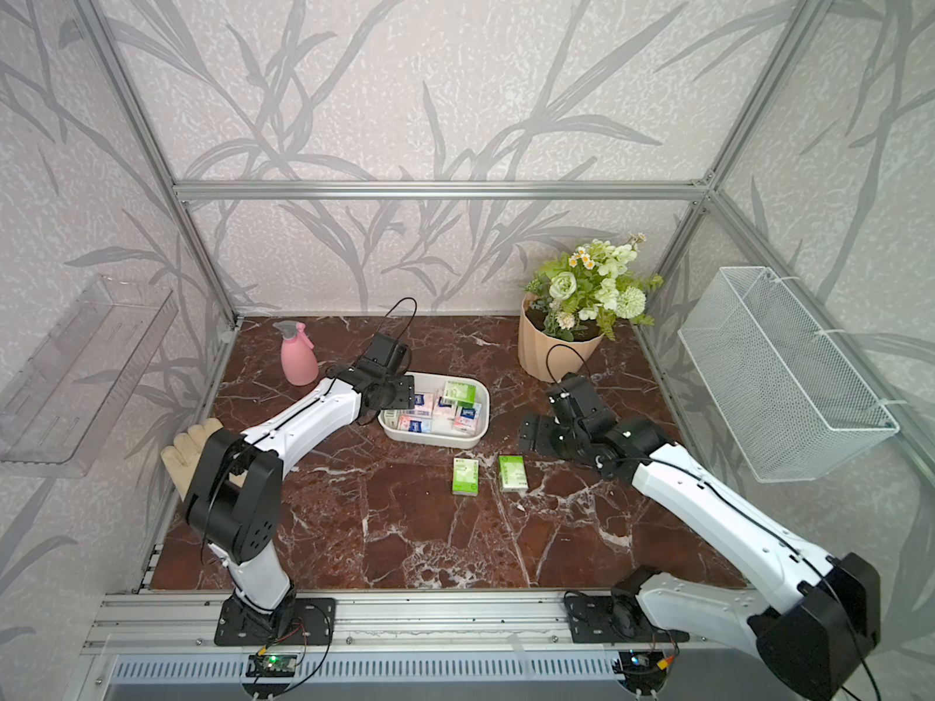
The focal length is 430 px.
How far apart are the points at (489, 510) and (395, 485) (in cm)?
20.2
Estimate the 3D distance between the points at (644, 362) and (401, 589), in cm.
83.1
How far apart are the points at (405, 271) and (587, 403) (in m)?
0.69
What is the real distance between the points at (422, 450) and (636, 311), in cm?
53.6
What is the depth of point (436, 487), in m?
0.91
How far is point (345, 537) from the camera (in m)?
0.85
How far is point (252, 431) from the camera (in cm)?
50.5
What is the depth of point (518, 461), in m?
0.92
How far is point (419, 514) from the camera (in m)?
0.88
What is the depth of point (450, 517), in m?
0.87
